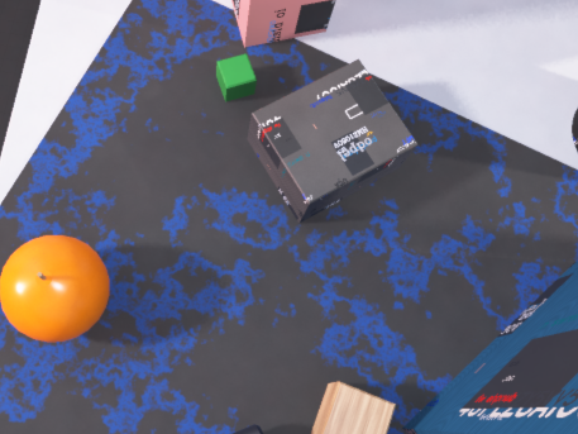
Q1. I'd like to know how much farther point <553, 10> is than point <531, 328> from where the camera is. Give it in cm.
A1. 12.5

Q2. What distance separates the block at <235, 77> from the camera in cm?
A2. 42.8

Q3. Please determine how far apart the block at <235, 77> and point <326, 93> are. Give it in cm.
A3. 6.4

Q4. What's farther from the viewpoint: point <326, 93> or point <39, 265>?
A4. point <326, 93>

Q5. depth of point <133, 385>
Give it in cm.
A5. 38.2

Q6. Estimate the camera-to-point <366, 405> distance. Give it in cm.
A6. 36.4

